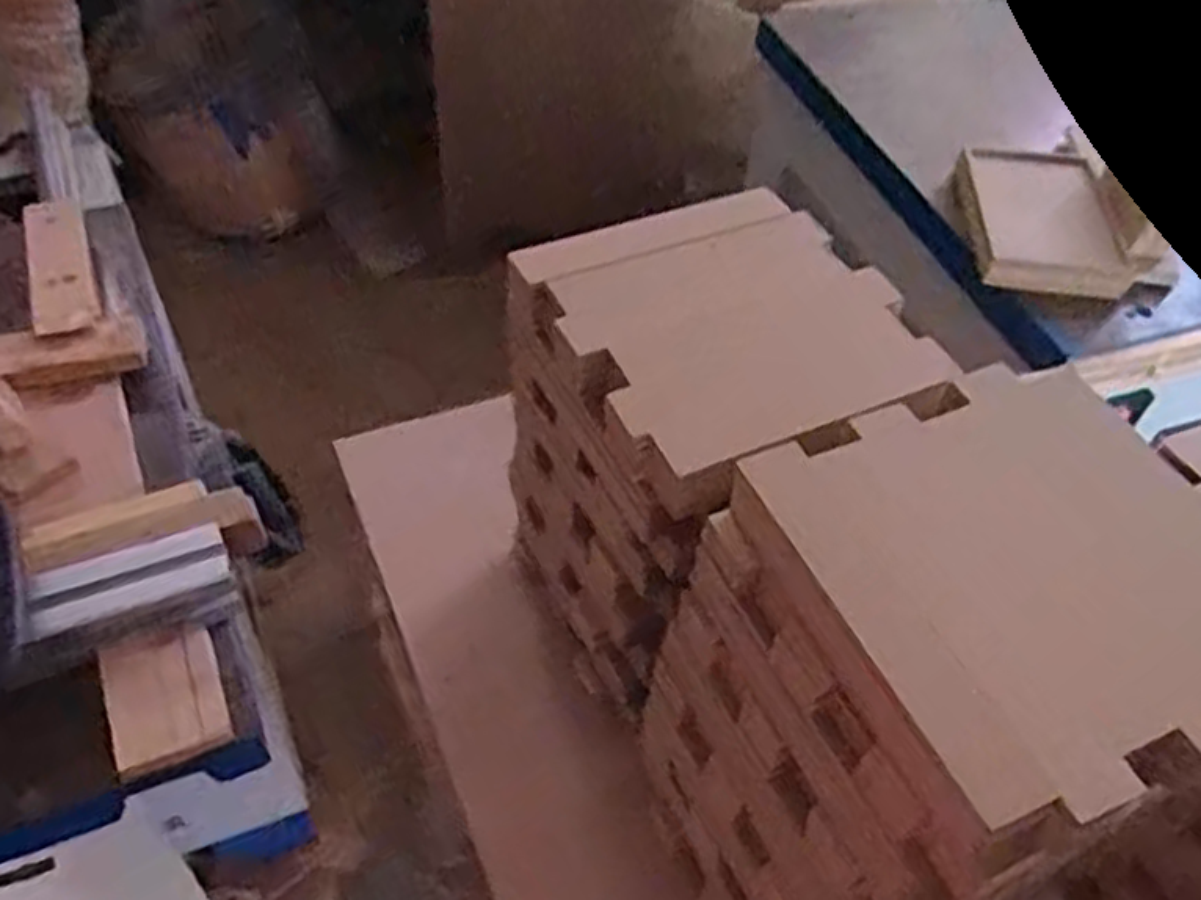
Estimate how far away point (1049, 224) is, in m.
0.820
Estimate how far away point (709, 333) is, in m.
0.493
